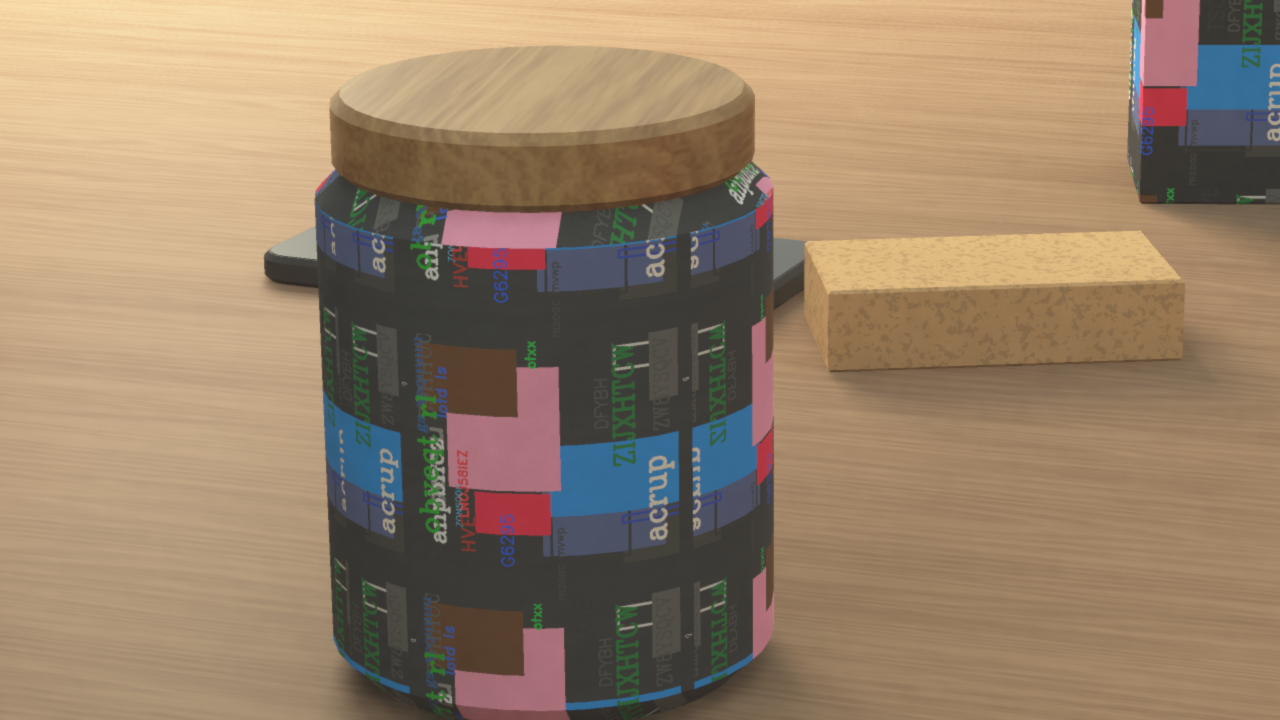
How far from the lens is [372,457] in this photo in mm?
626

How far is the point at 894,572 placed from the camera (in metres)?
0.71

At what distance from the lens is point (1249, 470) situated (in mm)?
771

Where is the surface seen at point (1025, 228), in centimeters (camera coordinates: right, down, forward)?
(11.4, -3.9, 98.1)

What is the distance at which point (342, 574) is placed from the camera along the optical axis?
0.65 metres

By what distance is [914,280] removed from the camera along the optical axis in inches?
33.44

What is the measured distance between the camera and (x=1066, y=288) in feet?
2.77

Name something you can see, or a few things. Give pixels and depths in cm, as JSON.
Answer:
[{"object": "box", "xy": [992, 301], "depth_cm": 84.5}]

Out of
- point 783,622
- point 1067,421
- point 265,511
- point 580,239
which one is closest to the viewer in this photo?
point 580,239

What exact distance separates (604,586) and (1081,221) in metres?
0.40

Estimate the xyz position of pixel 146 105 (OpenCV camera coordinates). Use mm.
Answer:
(-171, -88, 1155)

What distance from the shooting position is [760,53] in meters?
1.23

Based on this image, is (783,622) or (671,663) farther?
(783,622)

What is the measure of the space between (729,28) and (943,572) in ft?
1.92

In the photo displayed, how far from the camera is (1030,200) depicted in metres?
1.01

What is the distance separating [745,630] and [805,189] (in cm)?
40.1

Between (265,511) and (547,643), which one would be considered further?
(265,511)

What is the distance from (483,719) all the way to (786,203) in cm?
40.4
